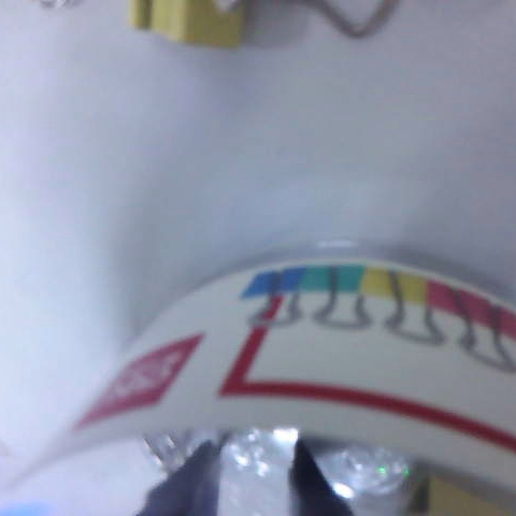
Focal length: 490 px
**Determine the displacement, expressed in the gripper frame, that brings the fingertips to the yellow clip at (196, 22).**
5 mm to the left, 74 mm up, 8 mm forward

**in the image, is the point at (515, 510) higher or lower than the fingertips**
lower

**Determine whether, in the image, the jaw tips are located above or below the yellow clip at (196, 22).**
below

